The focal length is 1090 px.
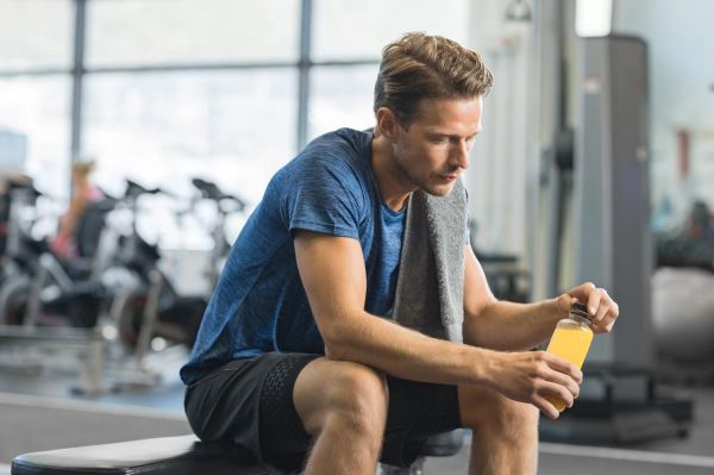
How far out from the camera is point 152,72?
8453 mm

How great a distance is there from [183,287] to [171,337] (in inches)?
96.4

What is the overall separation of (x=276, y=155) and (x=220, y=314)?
6466 mm

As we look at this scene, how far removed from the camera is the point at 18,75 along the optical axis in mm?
8930

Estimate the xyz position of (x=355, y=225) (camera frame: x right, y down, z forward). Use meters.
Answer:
(0.00, -0.02, 1.61)

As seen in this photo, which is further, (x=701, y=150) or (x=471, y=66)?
(x=701, y=150)

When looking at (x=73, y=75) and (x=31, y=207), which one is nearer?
(x=31, y=207)

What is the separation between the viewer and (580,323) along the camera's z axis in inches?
63.4

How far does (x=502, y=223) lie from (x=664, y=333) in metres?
1.36

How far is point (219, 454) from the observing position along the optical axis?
167 cm

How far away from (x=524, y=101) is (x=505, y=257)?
896 millimetres

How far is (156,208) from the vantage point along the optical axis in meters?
7.25

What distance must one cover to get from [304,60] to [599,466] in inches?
208

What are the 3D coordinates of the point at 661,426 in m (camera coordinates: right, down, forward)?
(1.04, 0.65, 3.74)

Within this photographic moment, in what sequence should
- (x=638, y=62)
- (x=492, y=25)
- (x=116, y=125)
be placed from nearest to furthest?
(x=638, y=62), (x=492, y=25), (x=116, y=125)

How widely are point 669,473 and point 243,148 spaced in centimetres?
564

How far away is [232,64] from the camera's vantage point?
27.0 feet

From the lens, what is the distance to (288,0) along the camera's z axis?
320 inches

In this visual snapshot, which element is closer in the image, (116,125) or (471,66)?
(471,66)

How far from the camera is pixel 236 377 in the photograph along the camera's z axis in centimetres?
168

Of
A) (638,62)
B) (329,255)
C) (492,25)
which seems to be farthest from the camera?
(492,25)

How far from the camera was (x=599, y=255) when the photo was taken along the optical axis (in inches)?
153

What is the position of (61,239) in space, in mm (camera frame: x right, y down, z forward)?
(-1755, 14, 6480)
